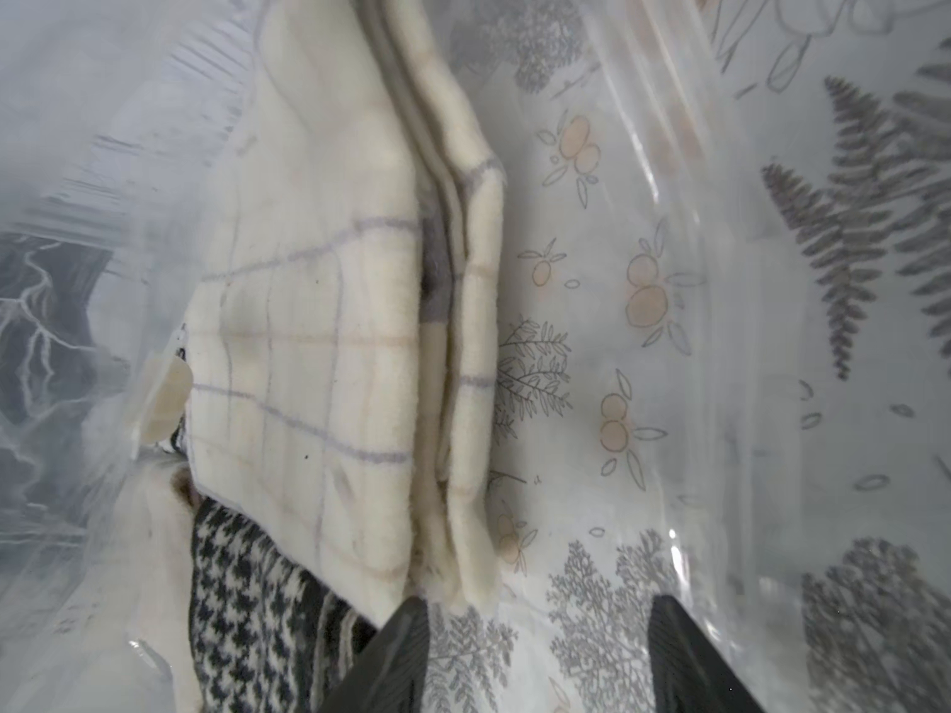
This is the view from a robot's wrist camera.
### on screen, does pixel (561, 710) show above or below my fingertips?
In the shot, pixel (561, 710) is below the fingertips.

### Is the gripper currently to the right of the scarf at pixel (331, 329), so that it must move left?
yes

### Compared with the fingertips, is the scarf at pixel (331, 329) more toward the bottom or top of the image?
The scarf at pixel (331, 329) is closer to the top edge than the fingertips.

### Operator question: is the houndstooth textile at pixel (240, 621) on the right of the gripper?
no

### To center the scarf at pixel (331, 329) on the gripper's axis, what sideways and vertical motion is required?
To center the scarf at pixel (331, 329) on the tool axis, the gripper moves 0.072 m left and 0.037 m up.

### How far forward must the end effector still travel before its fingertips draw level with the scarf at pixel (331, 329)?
Around 0.073 m forward.

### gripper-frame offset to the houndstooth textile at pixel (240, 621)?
The gripper should go 0.173 m left, 0.137 m down and 0.094 m forward.

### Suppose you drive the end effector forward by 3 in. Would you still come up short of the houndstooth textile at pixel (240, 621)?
yes

